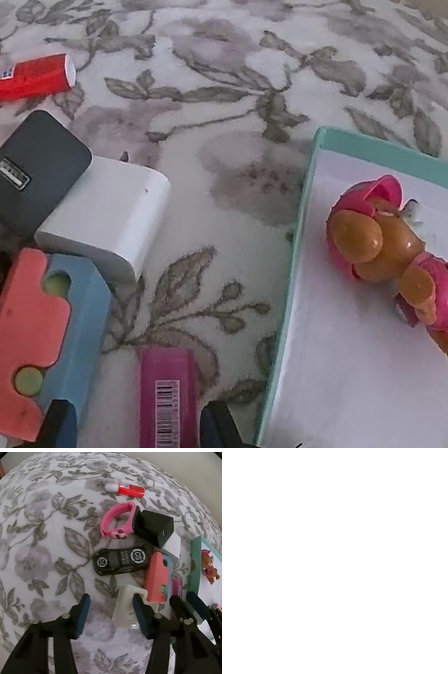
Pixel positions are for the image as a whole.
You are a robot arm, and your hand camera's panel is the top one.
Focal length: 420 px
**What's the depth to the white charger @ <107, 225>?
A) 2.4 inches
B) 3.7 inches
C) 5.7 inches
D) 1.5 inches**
C

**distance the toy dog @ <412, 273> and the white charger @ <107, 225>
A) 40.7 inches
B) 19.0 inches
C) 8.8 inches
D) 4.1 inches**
D

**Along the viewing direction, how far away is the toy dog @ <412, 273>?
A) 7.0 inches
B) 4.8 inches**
B

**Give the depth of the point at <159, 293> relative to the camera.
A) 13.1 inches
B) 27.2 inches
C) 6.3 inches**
C

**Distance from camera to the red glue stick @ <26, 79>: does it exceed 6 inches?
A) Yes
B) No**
A

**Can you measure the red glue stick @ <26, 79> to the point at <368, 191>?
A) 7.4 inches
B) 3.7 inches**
A

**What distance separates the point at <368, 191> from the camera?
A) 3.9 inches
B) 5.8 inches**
B

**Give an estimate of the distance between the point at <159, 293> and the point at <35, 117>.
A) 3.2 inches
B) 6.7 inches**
A

